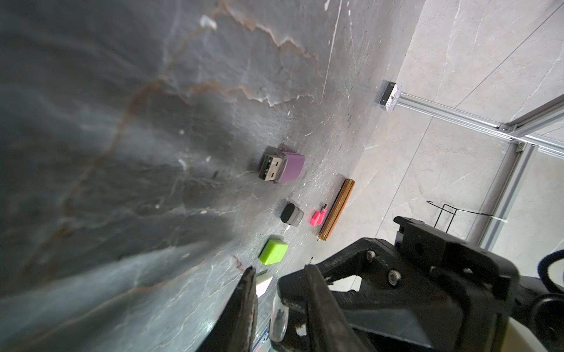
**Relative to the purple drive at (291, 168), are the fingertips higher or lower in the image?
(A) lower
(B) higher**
(A)

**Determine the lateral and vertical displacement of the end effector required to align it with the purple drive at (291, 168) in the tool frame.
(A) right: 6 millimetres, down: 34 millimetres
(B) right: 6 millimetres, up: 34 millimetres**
(B)

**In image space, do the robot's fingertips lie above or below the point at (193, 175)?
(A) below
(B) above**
(A)

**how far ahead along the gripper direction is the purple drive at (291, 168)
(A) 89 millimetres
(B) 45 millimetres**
(B)

